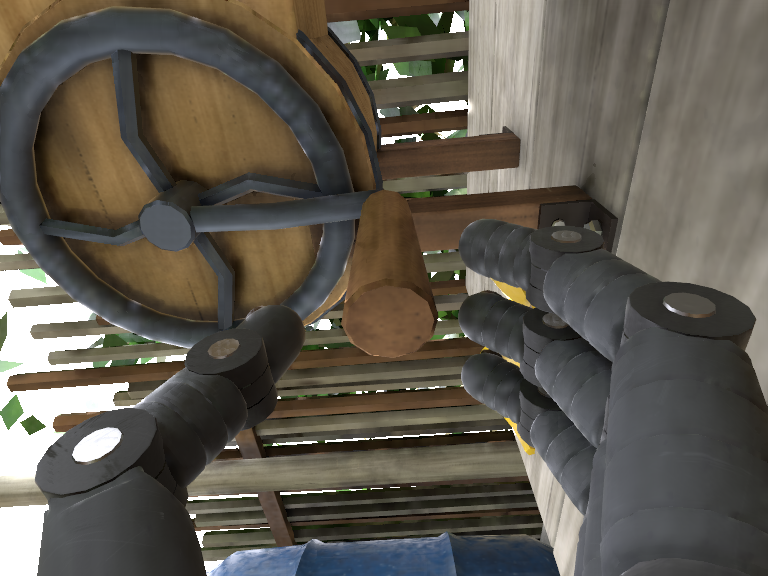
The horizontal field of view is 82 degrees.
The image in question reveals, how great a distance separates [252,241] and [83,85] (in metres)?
0.111

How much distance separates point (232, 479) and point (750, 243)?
1093 millimetres

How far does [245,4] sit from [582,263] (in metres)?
0.198

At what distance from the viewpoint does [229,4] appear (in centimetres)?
20.1

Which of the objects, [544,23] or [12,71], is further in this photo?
[544,23]

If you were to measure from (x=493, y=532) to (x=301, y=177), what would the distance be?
4.788ft

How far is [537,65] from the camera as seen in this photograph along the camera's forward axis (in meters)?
0.315

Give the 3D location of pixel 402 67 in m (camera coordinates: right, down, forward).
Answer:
(0.065, -0.777, 1.545)

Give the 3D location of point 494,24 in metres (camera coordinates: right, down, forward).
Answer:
(0.107, -0.255, 0.424)

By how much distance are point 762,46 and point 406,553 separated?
0.962m

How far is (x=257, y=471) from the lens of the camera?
1.018 meters

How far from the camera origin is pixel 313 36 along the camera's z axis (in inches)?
10.14

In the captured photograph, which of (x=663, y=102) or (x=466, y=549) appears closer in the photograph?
(x=663, y=102)

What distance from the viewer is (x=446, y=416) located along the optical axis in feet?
3.561

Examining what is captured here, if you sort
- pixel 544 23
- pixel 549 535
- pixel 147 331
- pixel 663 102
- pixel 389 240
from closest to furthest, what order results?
1. pixel 389 240
2. pixel 663 102
3. pixel 147 331
4. pixel 544 23
5. pixel 549 535

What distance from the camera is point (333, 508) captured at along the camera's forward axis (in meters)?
1.306

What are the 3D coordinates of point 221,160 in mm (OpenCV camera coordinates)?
(-88, -69, 238)

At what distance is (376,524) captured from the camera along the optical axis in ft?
4.487

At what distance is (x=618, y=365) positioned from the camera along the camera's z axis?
69mm

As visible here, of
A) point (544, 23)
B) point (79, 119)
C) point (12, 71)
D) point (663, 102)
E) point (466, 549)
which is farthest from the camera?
point (466, 549)

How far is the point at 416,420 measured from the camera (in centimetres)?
109.1

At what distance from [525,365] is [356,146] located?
16.1cm
